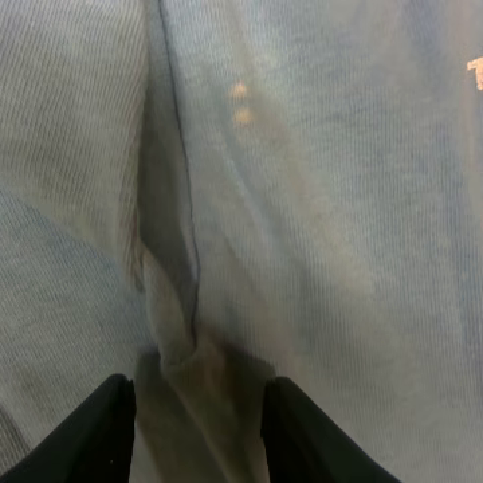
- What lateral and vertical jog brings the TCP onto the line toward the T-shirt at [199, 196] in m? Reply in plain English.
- Move 0.000 metres right and 0.037 metres up to align with the T-shirt.
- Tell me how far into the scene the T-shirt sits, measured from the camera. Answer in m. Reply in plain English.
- Estimated at 0.105 metres.
